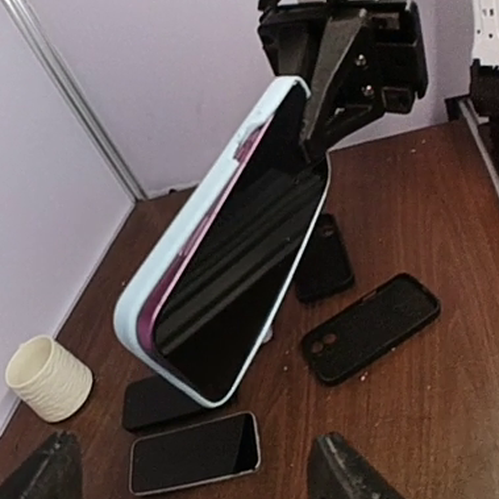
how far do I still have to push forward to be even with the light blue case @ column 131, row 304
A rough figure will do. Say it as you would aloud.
Six centimetres
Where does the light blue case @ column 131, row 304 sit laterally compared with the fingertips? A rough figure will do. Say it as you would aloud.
Two centimetres left
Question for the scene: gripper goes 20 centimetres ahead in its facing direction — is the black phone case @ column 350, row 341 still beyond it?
Yes
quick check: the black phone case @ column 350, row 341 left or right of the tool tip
Right
